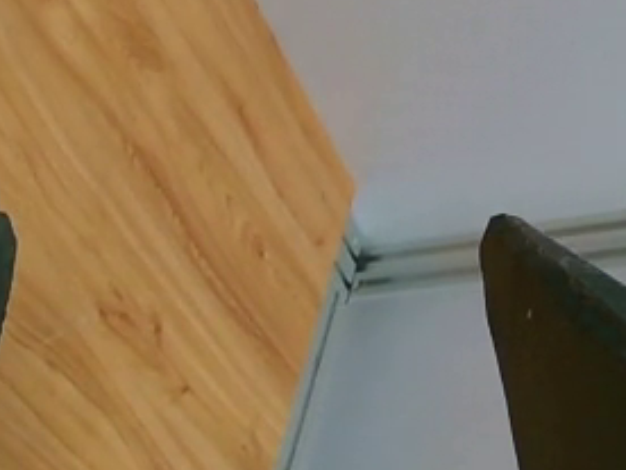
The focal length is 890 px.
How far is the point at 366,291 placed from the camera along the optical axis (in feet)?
2.57

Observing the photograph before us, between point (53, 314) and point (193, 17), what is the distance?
230 mm

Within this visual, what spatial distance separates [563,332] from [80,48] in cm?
39.3

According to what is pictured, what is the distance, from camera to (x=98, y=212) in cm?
45.5

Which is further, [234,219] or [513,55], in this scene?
[513,55]

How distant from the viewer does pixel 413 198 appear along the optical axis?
29.11 inches

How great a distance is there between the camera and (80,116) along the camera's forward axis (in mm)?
450

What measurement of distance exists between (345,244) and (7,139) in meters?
0.40

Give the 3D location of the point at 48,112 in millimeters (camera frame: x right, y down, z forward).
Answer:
(-131, -61, 430)

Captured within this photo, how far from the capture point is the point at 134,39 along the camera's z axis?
0.50m

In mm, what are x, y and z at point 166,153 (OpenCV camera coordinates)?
(-86, -48, 512)

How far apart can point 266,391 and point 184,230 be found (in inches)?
4.93

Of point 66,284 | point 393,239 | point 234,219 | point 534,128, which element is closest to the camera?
point 66,284

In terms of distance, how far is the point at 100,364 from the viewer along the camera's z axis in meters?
0.44

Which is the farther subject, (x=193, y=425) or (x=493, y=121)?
(x=493, y=121)

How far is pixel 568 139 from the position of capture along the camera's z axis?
0.66 metres

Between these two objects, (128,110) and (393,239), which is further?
(393,239)

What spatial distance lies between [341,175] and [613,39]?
0.783 feet

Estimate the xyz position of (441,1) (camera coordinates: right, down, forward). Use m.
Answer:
(0.088, -0.161, 0.596)

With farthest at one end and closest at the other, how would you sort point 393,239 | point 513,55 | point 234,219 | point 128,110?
point 393,239 → point 513,55 → point 234,219 → point 128,110

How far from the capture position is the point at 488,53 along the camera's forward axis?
61.8cm

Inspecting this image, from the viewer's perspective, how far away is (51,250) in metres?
0.42

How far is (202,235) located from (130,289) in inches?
3.05
